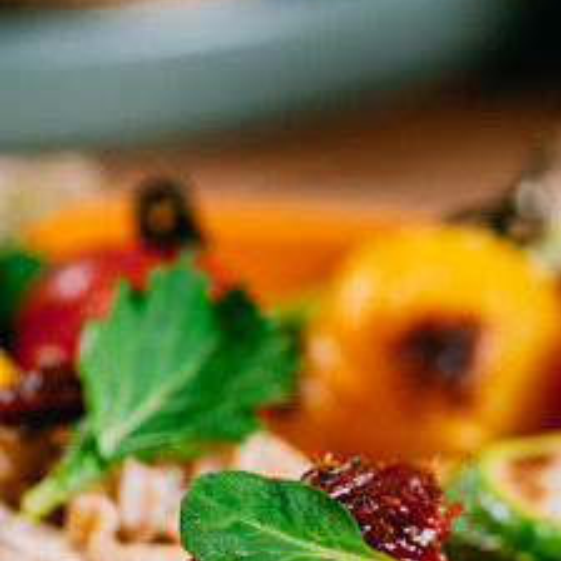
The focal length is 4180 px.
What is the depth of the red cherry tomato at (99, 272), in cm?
57.2
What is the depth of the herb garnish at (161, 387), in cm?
51.2
